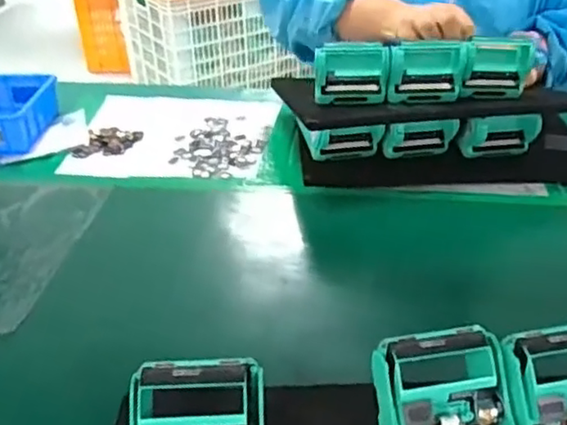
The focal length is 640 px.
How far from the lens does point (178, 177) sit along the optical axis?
0.720 metres

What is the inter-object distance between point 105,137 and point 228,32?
136.4cm

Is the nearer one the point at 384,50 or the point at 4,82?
the point at 384,50

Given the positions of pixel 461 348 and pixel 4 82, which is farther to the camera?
pixel 4 82

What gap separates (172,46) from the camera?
6.610ft

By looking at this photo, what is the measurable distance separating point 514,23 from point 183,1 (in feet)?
4.101

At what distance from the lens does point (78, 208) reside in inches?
25.88

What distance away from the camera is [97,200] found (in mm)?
664

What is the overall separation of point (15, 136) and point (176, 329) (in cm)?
30.1

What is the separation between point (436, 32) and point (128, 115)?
41.6 cm

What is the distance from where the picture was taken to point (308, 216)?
0.713m

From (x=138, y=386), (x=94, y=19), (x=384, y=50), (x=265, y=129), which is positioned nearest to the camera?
(x=138, y=386)

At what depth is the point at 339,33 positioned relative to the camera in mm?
804

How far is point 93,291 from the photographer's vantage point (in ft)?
2.465

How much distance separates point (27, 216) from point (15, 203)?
0.033 meters

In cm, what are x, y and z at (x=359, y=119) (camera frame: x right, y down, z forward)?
(7.8, -9.5, 65.2)

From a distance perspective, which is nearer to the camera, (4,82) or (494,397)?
(494,397)

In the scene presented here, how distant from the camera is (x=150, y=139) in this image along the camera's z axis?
810 millimetres

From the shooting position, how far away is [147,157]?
0.778 meters

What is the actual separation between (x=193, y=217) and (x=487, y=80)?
361mm

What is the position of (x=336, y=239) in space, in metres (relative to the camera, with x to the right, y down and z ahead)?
(0.060, 0.030, 0.718)

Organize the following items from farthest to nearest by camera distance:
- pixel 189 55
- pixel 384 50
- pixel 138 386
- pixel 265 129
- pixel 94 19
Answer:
1. pixel 94 19
2. pixel 189 55
3. pixel 265 129
4. pixel 384 50
5. pixel 138 386

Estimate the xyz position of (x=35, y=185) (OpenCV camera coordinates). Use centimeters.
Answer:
(-27.0, -3.0, 70.5)
